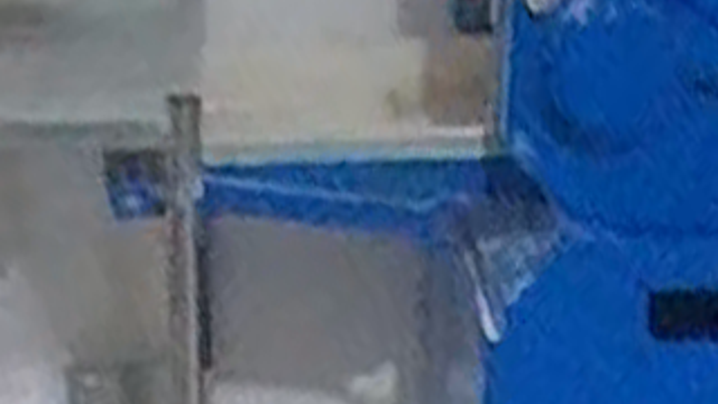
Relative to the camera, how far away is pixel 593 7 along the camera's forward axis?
4.007 ft

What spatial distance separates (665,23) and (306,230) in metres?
0.388

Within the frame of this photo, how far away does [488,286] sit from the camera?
1319mm

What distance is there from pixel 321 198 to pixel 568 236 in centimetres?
22.5

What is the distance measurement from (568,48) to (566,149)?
0.079 meters

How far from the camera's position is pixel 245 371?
1672mm

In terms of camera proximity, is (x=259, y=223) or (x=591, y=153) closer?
(x=591, y=153)

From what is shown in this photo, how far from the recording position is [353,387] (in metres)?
1.752

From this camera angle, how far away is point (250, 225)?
143.0 centimetres

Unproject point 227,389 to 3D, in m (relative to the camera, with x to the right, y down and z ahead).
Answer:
(-0.123, 0.177, 1.691)

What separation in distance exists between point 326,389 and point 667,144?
59.3 cm

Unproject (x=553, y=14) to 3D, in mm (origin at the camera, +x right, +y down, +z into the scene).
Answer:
(133, -129, 1213)

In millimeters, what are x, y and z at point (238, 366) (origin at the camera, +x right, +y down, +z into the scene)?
(-111, 154, 1666)

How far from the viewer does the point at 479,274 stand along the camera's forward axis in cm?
135.8

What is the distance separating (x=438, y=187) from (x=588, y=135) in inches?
5.19

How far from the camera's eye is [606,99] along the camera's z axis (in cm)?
125.3

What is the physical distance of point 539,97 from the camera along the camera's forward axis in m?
1.248

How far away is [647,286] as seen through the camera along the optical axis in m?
1.295

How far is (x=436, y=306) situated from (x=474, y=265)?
1.119 ft
